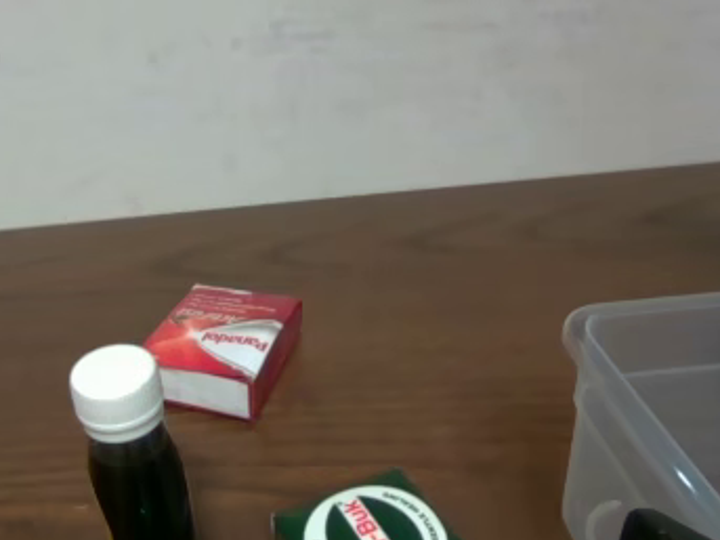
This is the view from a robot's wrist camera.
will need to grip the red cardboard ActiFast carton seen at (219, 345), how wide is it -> Probably around 7 cm.
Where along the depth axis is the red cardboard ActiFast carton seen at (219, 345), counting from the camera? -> Depth: 37 cm.
